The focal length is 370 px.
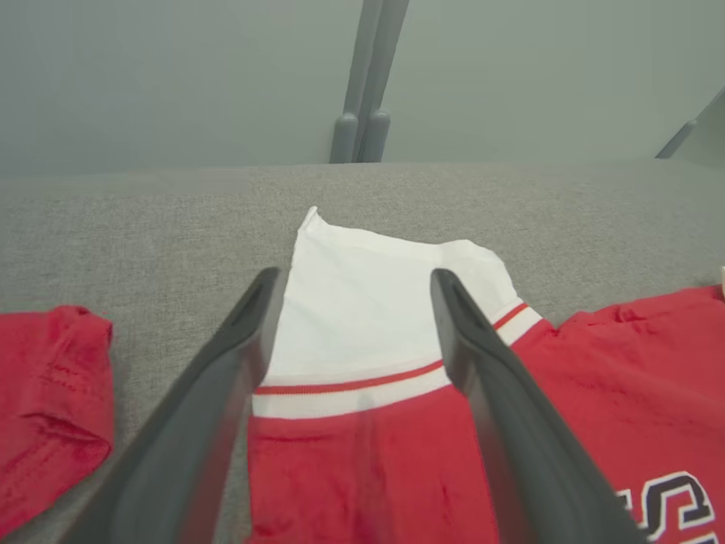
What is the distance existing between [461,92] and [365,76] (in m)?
0.176

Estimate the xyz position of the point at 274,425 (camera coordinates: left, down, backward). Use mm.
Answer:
(37, 64, -154)

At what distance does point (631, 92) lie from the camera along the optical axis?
74.2 centimetres

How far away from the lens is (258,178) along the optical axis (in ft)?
0.866

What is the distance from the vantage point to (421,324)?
0.202 meters

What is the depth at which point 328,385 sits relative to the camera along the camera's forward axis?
17.0cm

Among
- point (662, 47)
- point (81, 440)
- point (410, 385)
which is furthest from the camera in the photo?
point (662, 47)

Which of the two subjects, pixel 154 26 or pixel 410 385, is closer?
pixel 410 385

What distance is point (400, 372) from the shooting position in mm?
181

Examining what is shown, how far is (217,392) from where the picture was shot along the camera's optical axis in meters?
0.070

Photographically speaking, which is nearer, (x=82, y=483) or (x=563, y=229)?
(x=82, y=483)

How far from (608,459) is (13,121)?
0.602m

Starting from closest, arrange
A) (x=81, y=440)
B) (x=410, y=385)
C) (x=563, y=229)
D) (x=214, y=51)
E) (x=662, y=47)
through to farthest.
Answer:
(x=81, y=440), (x=410, y=385), (x=563, y=229), (x=214, y=51), (x=662, y=47)

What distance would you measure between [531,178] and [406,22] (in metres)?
0.278

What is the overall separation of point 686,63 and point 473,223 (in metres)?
0.830

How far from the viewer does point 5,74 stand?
1.109 feet

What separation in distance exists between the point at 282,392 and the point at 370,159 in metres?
0.522

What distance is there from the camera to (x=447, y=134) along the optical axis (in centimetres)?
65.3

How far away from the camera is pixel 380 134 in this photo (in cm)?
59.0

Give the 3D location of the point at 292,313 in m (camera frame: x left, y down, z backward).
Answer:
(0.036, 0.022, -0.190)

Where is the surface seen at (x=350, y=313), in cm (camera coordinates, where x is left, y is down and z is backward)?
(0.7, 2.2, -19.8)

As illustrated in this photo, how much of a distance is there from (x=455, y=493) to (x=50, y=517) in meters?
0.148

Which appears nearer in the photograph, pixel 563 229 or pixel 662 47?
pixel 563 229
